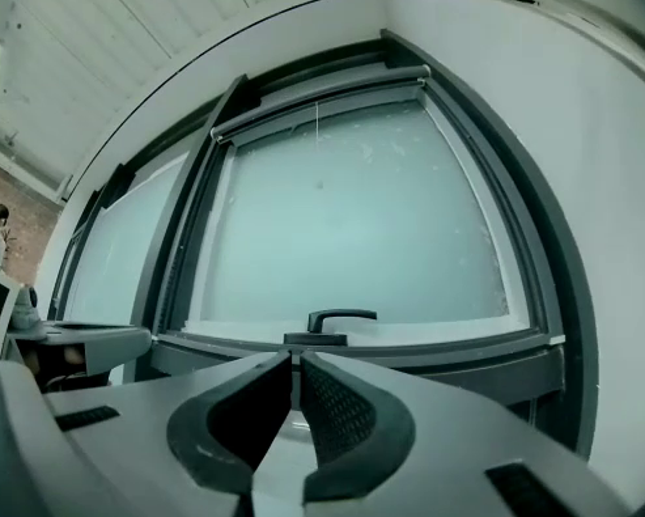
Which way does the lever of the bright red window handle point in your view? To the right, but the handle is black.
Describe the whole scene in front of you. My gripper's two dark-padded fingers are at the bottom of the view, facing a dark-framed window with pale, cloudy-looking glass and a black handle at its lower edge. Another window stands to the left, with pale walls around them and a whitish, panelled surface at the upper left. Part of some light-coloured equipment and a brownish area show at the left edge.
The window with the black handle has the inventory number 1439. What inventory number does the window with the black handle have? The window's inventory number is 1439.
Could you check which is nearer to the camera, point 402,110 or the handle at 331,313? The handle at 331,313.
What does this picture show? It shows a gripper in front of a dark-framed window with pale, cloudy-looking glass and a black handle, seen through a wide-angle camera.
